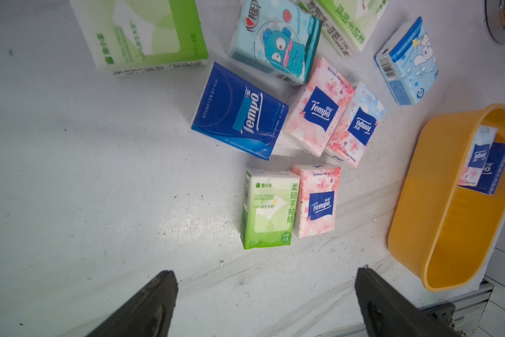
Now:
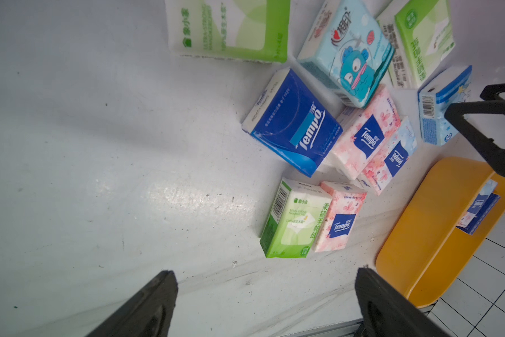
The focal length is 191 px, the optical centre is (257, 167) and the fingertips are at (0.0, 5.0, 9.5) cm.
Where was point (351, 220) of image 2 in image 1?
[330, 198]
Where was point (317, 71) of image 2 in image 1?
[246, 59]
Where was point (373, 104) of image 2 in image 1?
[314, 77]
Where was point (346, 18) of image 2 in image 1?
[254, 5]
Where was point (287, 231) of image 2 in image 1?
[259, 218]
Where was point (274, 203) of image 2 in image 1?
[244, 194]
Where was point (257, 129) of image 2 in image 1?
[196, 123]
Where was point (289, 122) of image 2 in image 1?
[226, 110]
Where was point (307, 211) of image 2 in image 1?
[274, 194]
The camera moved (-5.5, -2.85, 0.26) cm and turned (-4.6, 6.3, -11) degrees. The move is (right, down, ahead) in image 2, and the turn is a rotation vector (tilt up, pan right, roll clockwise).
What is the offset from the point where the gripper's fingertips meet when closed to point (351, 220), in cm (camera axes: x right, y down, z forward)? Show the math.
Match in image 1: (330, 198)
Lens distortion: small
Corrected for the turn = (330, 198) rotated by (4.6, -6.3, 11) degrees = (301, 193)
Shift in x = 301 - 351 = -50 px
Pixels from centre = 301 - 257 = 44 px
Depth = (focal length × move right - pixels from centre × move ahead) / shift = (191 × (-5.5) - 44 × 0.26) / (-50) = (-1050.5 - 11.44) / (-50) = -1061.94 / (-50) = 21.2 cm
Right of the camera ≈ 10.4 cm
Down from the camera ≈ 5.5 cm
From the fingertips = (right, down, depth) - fingertips = (10.4, 5.5, 21.2) - (0.0, 5.0, 9.5) = (10.4, 0.5, 11.7) cm
Would the fingertips close on that exact spot? no
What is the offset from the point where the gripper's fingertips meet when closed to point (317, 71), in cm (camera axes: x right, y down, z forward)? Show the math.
Match in image 1: (246, 59)
Lens distortion: small
Corrected for the turn = (246, 59) rotated by (4.6, -6.3, 11) degrees = (247, 35)
Shift in x = 247 - 317 = -70 px
Pixels from centre = 247 - 257 = -10 px
Depth = (focal length × move right - pixels from centre × move ahead) / shift = (191 × (-5.5) - (-10) × 0.26) / (-70) = (-1050.5 - (-2.6)) / (-70) = -1047.9 / (-70) = 15.0 cm
Right of the camera ≈ 4.7 cm
Down from the camera ≈ -7.1 cm
From the fingertips = (right, down, depth) - fingertips = (4.7, -7.1, 15.0) - (0.0, 5.0, 9.5) = (4.7, -12.1, 5.5) cm
Would the fingertips close on that exact spot? no
